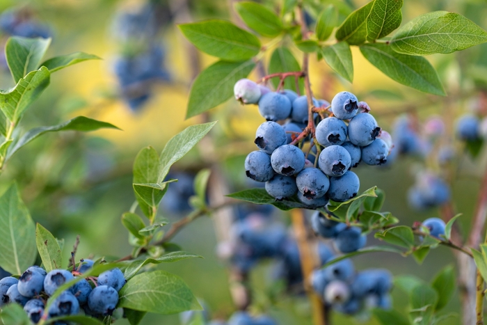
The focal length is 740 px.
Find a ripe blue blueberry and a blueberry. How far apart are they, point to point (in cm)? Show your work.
Ripe blue blueberry: pixel (334, 161), depth ~ 33.2 cm
Blueberry: pixel (331, 131), depth ~ 33.6 cm
Gap across the image ~ 1.3 cm
Depth gap = 33.6 - 33.2 = 0.4 cm
Straight-line distance = sqrt(gap across the image**2 + depth gap**2) = sqrt(1.3**2 + 0.4**2) = 1.4 cm
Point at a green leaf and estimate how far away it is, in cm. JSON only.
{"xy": [65, 126], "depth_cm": 38.1}
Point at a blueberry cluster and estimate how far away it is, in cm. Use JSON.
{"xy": [320, 153], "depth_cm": 34.2}
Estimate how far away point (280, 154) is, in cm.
33.5
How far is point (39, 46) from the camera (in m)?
0.390
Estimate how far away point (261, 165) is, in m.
0.343
